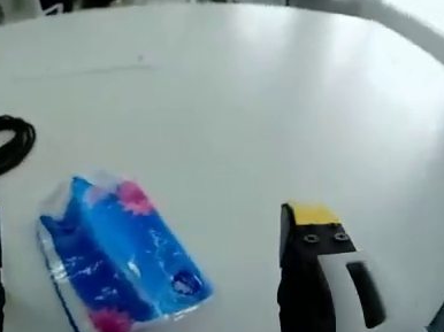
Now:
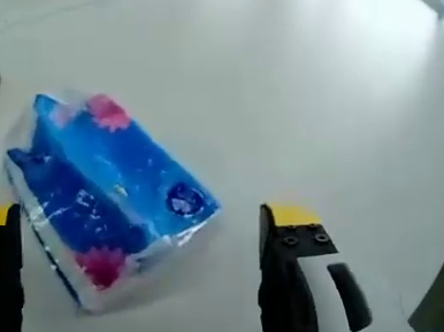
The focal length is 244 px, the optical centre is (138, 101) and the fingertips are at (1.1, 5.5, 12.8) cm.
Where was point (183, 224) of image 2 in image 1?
[181, 305]
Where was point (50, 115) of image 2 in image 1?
[83, 195]
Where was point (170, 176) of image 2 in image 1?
[178, 262]
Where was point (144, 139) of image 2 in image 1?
[161, 227]
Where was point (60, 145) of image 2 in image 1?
[88, 221]
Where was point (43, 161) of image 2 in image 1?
[71, 232]
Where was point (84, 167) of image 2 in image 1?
[106, 244]
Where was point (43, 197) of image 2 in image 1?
[66, 259]
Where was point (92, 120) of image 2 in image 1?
[119, 203]
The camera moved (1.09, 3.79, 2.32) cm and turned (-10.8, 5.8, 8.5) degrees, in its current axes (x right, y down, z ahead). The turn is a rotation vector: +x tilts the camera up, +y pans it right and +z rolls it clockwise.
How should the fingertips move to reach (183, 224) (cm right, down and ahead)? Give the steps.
In image 1: (181, 305)
Lens distortion: too large to triangulate
Depth by eye ≈ 10.7 cm
Right of the camera ≈ 2.2 cm
Down from the camera ≈ 6.1 cm
Offset = (right, down, depth) - fingertips = (2.2, 6.1, 10.7) - (1.1, 5.5, 12.8) = (1.1, 0.6, -2.1) cm
Would closing now pinch that exact spot? yes
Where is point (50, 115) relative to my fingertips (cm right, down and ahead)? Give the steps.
In image 1: (83, 195)
Lens distortion: too large to triangulate
Depth by eye ≈ 16.0 cm
Right of the camera ≈ -6.1 cm
Down from the camera ≈ 1.0 cm
Offset = (right, down, depth) - fingertips = (-6.1, 1.0, 16.0) - (1.1, 5.5, 12.8) = (-7.2, -4.5, 3.2) cm
Would closing now pinch that exact spot? no
